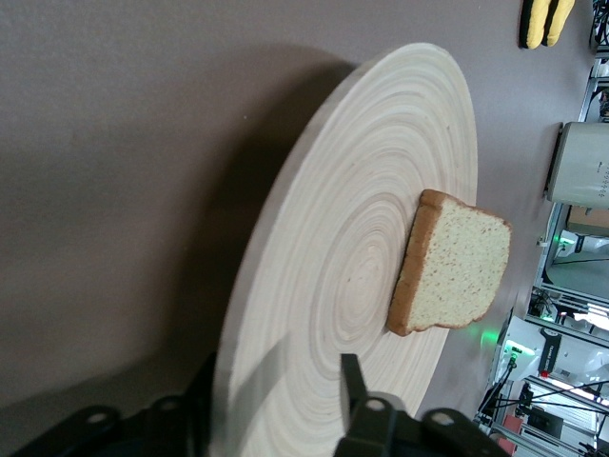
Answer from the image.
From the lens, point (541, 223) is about 1311 mm away.
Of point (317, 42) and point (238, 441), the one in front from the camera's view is point (238, 441).
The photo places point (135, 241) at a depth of 128 mm.
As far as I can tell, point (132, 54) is 114 mm from the camera.
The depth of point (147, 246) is 132 mm.
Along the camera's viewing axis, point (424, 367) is 344 mm out.
